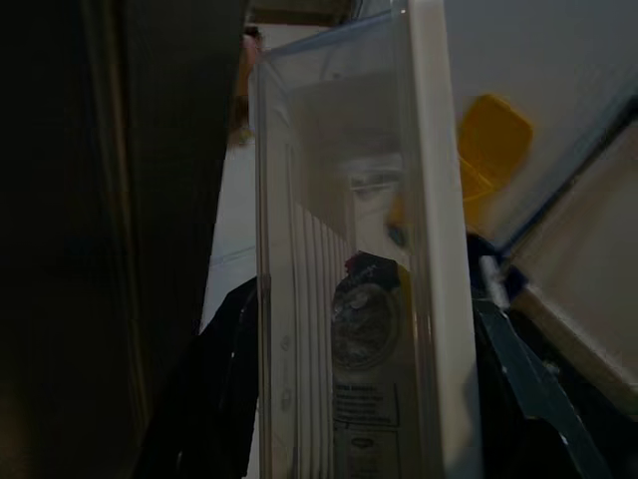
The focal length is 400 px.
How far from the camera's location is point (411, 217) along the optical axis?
8.2 centimetres

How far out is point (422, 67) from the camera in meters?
0.08

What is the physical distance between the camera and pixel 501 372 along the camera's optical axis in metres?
0.07

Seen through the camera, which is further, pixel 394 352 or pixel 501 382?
pixel 394 352

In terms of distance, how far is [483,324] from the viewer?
78 mm

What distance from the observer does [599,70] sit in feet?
2.81

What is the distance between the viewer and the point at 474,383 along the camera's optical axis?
0.235 feet

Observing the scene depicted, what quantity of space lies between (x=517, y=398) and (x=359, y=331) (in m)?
0.05

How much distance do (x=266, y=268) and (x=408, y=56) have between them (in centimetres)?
6.0

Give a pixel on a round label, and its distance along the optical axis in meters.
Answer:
(364, 323), 0.106 meters

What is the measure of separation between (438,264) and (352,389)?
0.151 ft

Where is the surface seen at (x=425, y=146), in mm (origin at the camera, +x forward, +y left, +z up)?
(80, -21, 19)

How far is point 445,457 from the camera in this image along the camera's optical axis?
70 millimetres

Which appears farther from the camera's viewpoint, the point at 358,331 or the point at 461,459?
the point at 358,331

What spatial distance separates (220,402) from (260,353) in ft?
0.09

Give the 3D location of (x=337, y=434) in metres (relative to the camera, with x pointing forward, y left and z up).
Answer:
(0.104, -0.005, -0.051)

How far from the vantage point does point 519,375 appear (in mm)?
68
